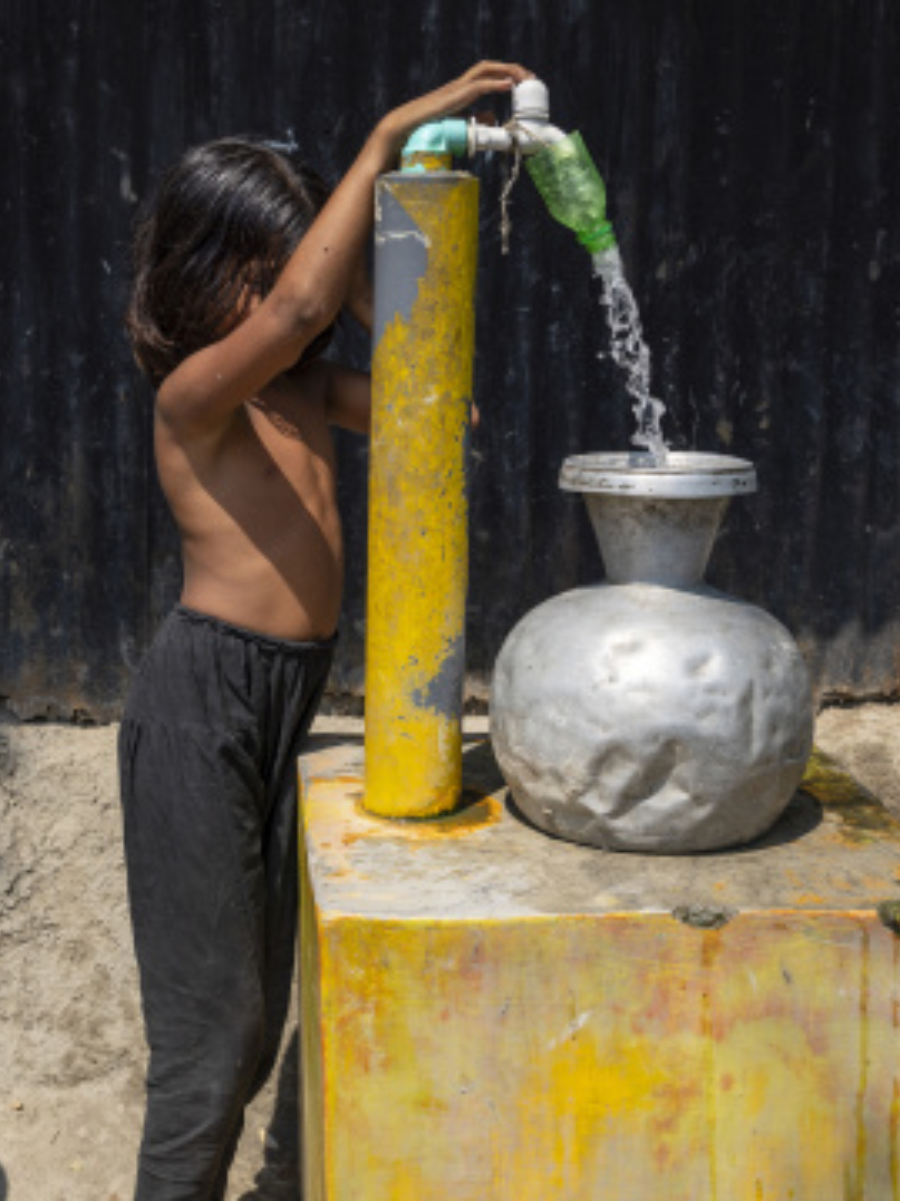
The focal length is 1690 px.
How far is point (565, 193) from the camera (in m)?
2.344
